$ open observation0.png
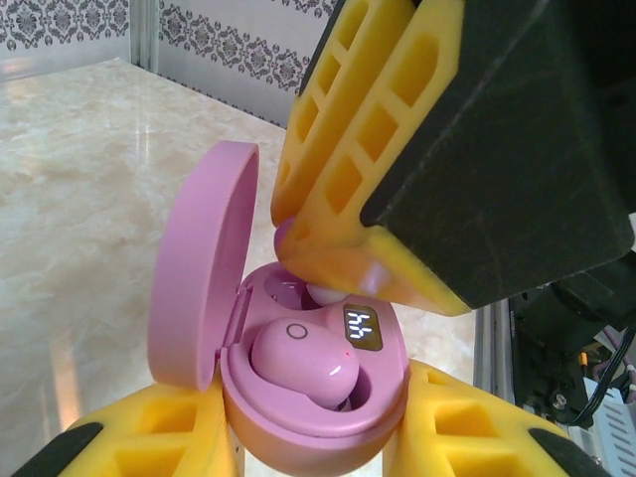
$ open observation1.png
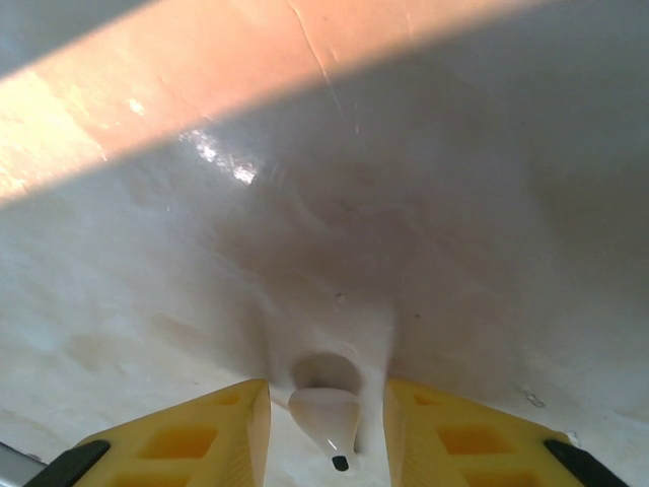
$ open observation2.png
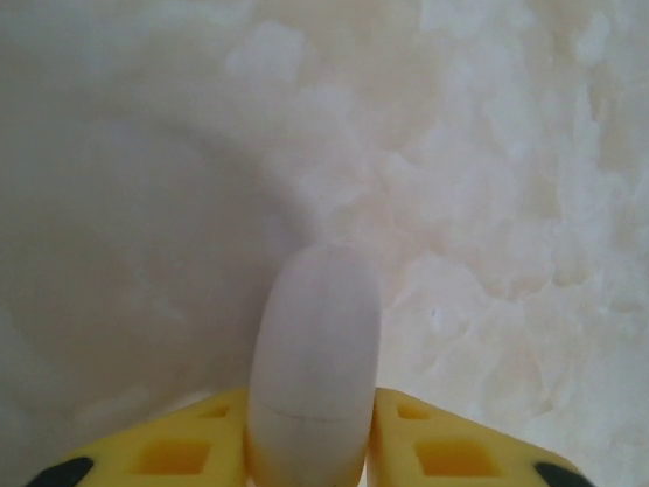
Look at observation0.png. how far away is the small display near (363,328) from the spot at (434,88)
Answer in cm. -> 5.5 centimetres
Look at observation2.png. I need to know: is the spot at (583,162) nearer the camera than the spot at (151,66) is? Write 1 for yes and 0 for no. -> 0
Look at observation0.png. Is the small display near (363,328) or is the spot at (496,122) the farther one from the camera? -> the small display near (363,328)
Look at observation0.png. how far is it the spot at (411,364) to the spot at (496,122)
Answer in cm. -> 5.5 centimetres
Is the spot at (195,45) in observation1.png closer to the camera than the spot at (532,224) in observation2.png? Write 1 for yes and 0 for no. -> 1
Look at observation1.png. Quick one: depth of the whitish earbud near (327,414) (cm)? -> 9.2 centimetres
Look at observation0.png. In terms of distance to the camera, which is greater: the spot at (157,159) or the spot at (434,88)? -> the spot at (157,159)
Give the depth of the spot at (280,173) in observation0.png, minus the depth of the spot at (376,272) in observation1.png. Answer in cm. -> 2.5 centimetres
